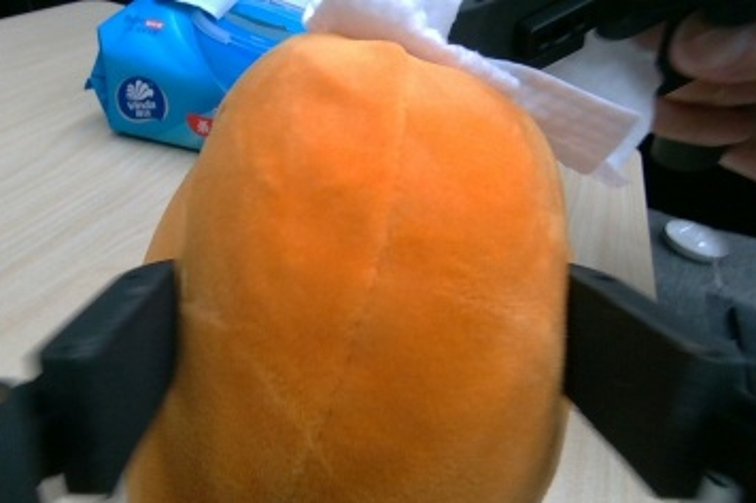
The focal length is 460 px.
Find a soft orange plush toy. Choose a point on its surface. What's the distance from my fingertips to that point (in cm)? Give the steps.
Where the fingertips would meet: at (357, 285), depth ≈ 11.4 cm
Soft orange plush toy: at (359, 234), depth ≈ 7.0 cm
Forward = object depth − fingertip depth = 7.0 − 11.4 = -4.4 cm
Right of the fingertips ≈ -0.3 cm
Down from the fingertips ≈ -1.1 cm
Total distance = √(forward² + right² + down²) = √((-4.4)² + (-0.3)² + (-1.1)²) = 4.5 cm
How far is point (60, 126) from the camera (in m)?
0.315
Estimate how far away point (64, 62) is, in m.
0.397
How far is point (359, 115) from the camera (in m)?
0.073
